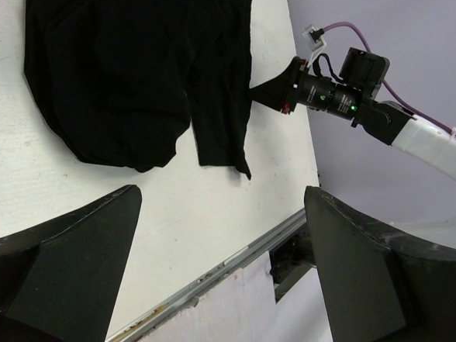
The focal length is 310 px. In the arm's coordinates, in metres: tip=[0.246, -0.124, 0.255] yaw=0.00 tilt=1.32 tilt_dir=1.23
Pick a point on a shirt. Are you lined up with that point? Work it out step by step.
Shirt: at (137, 62)
Where the gripper would land if lowered vertically: (30, 213)
Gap right in the picture ~ 0.059 m
Gap up in the picture ~ 0.170 m
Picture right, in the arm's axes = (cos(yaw), sin(yaw)) = (cos(0.00), sin(0.00)) = (1.000, 0.000)
Picture up, in the arm's axes = (-sin(yaw), cos(yaw)) = (0.000, 1.000)
Move = gap right * picture right + gap up * picture up = 0.059 * (1.000, 0.000) + 0.170 * (0.000, 1.000) = (0.059, 0.170) m
Target = tip + move = (0.246, -0.124) + (0.059, 0.170) = (0.305, 0.046) m
Length of the move = sqrt(0.059**2 + 0.170**2) = 0.180 m
Lined up (within 0.02 m)? 0.180 >= 0.02, so no
